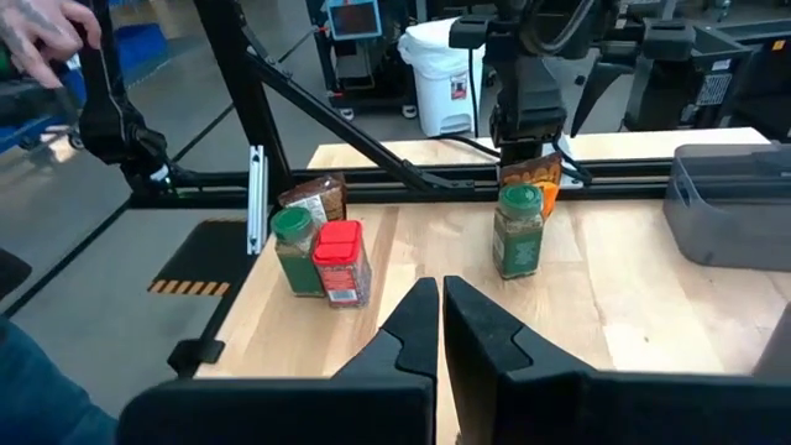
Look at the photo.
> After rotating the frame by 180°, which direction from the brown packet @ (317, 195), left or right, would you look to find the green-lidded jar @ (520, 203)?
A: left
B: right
A
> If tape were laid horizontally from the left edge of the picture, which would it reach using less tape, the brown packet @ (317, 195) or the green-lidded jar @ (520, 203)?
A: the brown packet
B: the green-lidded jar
A
